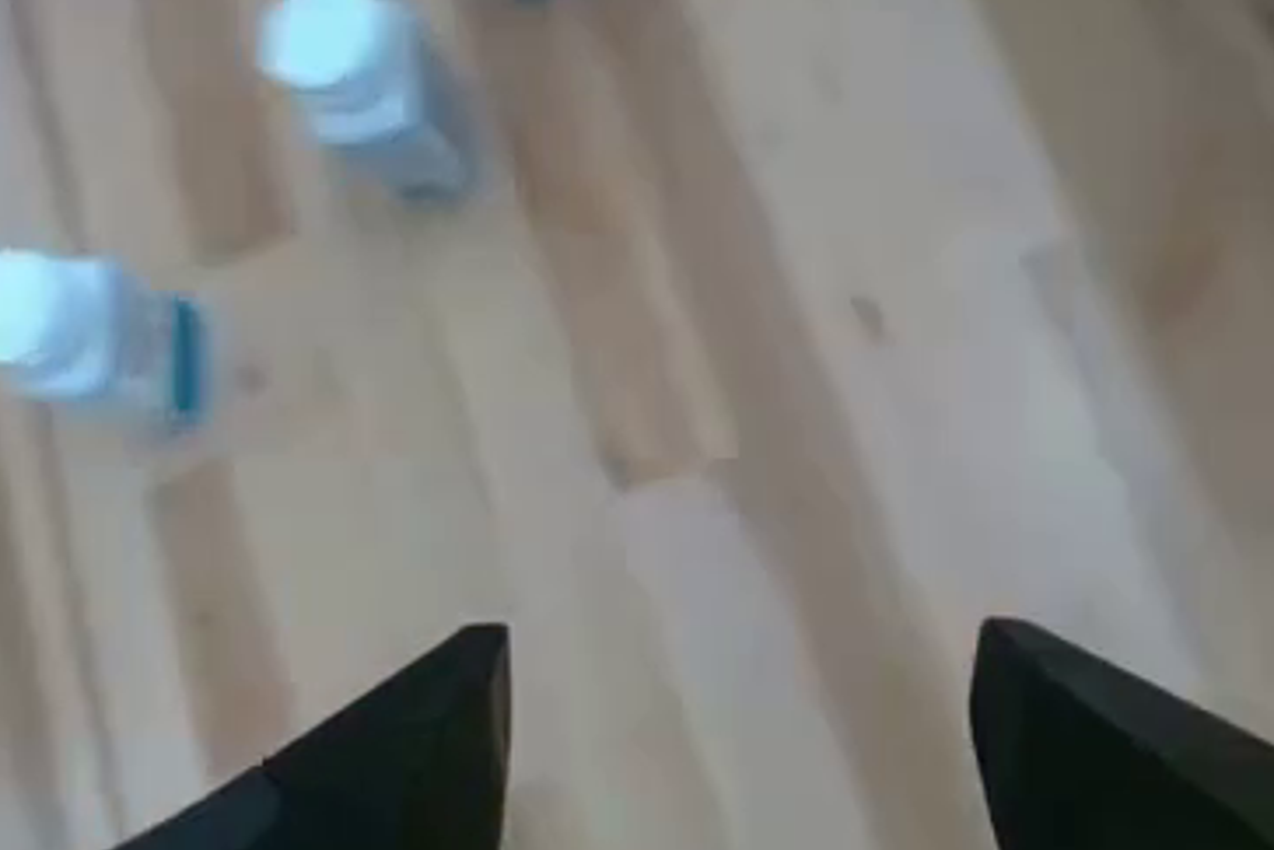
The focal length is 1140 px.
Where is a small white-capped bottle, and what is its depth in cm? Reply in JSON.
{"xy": [358, 68], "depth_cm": 35.6}
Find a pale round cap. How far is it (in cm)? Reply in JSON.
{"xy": [15, 313], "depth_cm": 36.9}
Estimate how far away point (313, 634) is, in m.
0.413
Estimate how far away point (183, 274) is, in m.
0.458
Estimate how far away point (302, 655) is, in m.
0.413
